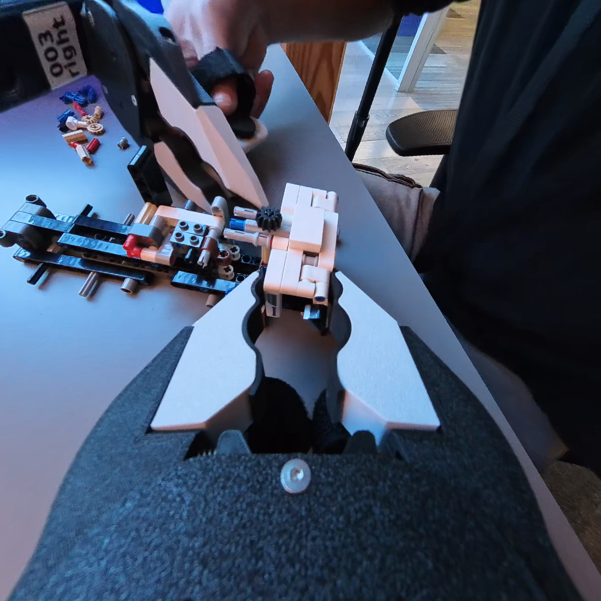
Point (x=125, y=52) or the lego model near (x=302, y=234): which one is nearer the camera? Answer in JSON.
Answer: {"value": "lego model near (x=302, y=234)"}
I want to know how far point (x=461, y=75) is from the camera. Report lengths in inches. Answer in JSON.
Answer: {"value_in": 89.3}
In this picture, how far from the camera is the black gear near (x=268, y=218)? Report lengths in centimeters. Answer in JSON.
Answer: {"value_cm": 12.1}
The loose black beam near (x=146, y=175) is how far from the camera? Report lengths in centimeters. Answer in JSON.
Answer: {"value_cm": 13.8}
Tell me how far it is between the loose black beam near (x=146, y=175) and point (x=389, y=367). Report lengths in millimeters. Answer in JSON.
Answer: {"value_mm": 155}
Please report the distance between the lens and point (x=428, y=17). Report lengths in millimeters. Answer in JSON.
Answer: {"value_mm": 1698}
